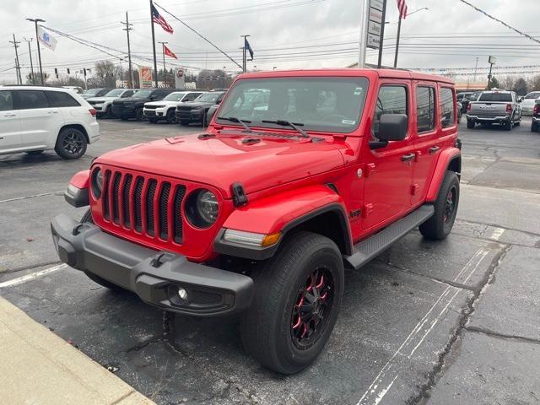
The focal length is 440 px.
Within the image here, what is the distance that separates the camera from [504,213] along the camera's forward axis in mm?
6703

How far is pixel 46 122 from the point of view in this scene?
1002cm

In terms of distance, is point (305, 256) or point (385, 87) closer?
point (305, 256)

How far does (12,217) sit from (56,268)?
224cm

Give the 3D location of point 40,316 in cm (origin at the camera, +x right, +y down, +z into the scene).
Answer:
(-178, 89, 343)

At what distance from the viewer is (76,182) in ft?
11.0

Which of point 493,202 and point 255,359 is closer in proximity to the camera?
point 255,359

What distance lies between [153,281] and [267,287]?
0.62m

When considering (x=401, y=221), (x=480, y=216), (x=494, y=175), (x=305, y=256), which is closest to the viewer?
(x=305, y=256)

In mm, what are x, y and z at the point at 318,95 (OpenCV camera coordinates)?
(402, -884, 3664)

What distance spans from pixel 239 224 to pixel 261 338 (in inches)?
27.1

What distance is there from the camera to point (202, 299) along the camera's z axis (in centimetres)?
237

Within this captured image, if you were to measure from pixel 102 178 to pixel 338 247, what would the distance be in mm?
1711

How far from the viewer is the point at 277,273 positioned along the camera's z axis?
8.23 feet

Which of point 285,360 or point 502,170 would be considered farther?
point 502,170

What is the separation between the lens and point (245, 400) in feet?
8.36

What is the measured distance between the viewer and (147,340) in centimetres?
312

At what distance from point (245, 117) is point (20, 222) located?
3678 millimetres

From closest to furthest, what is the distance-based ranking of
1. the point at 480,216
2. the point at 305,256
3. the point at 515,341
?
1. the point at 305,256
2. the point at 515,341
3. the point at 480,216

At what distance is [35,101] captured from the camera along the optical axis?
9781 millimetres

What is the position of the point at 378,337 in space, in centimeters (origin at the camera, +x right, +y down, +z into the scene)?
(79, 99, 324)

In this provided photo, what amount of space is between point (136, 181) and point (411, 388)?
6.92ft

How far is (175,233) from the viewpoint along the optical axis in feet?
8.57
